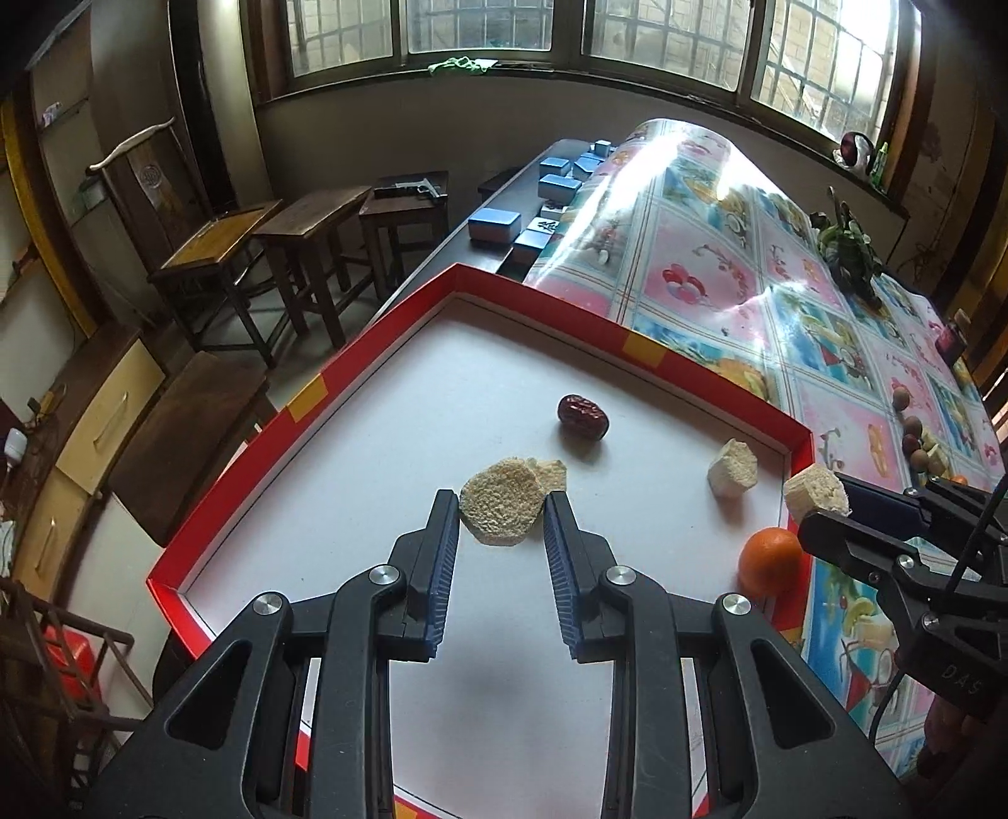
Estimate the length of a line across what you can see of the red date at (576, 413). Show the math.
Physical size: about 2.8 cm
Edges: (558, 404), (607, 429)
Size in pixels = sqrt((607 - 558)^2 + (429 - 404)^2) = 55 px
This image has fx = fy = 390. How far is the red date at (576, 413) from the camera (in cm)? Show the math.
Depth = focal length * physical size / size in pixels = 390 * 2.8 / 55 = 19.9 cm
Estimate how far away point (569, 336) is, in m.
0.240
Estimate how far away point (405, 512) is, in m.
0.169
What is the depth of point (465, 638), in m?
0.137
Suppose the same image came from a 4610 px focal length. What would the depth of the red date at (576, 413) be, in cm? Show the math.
Depth = focal length * physical size / size in pixels = 4610 * 2.8 / 55 = 234.7 cm
